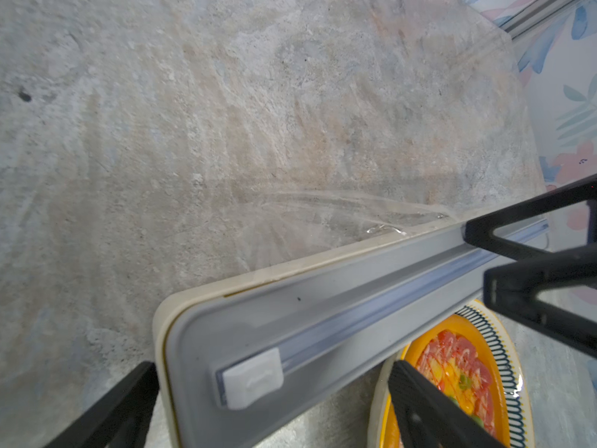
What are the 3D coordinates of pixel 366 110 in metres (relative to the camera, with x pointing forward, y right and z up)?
(0.244, 0.062, 0.100)

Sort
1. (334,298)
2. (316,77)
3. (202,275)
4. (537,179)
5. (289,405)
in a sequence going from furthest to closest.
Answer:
(537,179)
(316,77)
(202,275)
(334,298)
(289,405)

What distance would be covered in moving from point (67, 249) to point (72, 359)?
46mm

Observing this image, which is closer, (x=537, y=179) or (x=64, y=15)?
(x=64, y=15)

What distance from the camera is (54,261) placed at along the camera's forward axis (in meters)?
0.103

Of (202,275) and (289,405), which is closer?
(289,405)

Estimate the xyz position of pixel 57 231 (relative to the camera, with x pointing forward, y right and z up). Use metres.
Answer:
(0.105, -0.111, -0.003)

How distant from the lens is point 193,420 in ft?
0.233

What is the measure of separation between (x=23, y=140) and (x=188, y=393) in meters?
0.128

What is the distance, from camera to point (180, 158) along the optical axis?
141mm

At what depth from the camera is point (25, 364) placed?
0.092 meters

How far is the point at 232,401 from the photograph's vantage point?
0.241 feet

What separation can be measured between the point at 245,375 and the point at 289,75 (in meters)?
0.196

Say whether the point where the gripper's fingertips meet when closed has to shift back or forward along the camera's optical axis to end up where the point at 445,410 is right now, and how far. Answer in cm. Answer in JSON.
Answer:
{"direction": "back", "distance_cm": 2.2}

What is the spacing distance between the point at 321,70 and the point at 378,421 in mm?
249

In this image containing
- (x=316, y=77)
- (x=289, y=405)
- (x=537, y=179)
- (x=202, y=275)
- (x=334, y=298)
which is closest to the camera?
(x=289, y=405)

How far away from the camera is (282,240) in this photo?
17.1cm

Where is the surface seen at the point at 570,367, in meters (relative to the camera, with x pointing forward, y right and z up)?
(0.428, 0.420, -0.209)

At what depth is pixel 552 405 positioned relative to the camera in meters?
0.373

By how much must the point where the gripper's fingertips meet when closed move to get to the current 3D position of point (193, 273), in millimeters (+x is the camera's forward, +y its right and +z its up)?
(41, -50, 26)

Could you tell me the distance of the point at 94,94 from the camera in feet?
0.399

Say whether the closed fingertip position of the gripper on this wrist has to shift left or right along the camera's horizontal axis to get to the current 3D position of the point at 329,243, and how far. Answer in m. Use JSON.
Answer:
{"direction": "right", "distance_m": 0.031}

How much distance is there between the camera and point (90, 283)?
0.108 m

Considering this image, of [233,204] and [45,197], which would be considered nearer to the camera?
[45,197]

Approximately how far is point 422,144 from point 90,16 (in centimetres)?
29.7

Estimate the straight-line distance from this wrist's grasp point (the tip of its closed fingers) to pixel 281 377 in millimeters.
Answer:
10

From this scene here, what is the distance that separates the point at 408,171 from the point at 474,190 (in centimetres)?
13.6
